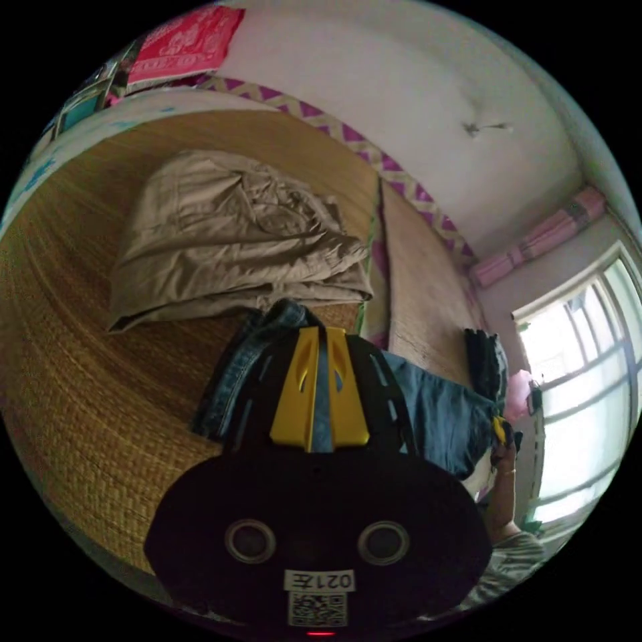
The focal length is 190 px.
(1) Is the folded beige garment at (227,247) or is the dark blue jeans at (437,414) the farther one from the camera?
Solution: The dark blue jeans
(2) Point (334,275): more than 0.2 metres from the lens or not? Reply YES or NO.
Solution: YES
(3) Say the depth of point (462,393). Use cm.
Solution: 53.9 centimetres
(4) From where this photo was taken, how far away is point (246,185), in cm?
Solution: 29.4 centimetres
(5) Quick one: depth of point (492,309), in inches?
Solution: 54.4 inches
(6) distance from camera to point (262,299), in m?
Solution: 0.257 metres
